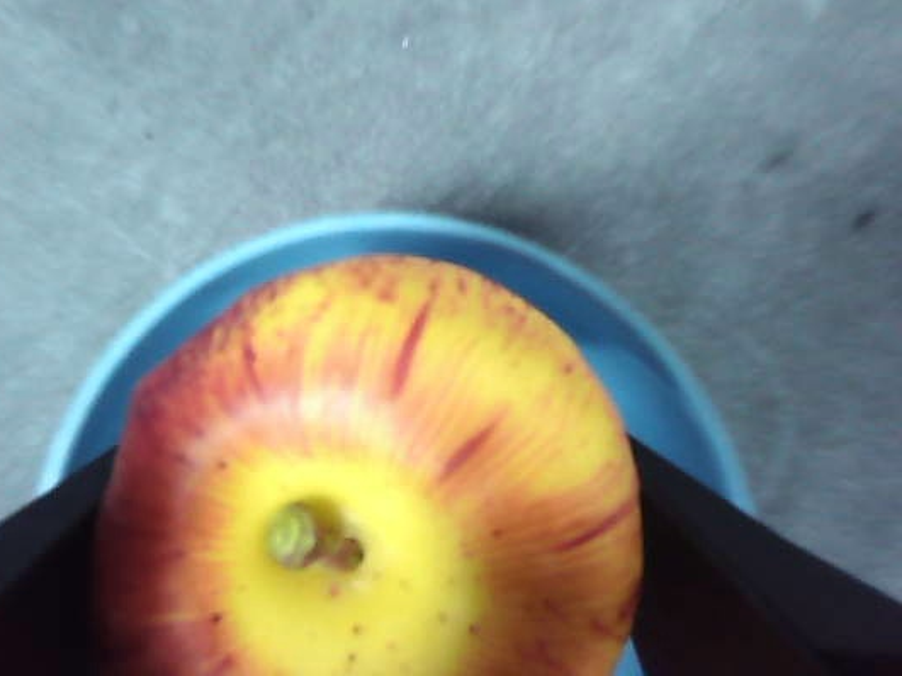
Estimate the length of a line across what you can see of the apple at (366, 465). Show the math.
Physical size ≈ 5.9 cm
Opposite edges: (114, 465), (632, 465)
Size in the image = 632 - 114 = 518 px
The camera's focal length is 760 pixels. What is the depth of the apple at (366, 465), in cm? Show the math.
Depth = focal length · physical size / size in the image = 760 · 5.9 / 518 = 8.7 cm
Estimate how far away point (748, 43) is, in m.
0.190
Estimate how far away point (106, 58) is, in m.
0.203
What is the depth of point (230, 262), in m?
0.140
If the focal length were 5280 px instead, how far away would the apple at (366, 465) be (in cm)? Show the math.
Depth = focal length · physical size / size in the image = 5280 · 5.9 / 518 = 60.1 cm
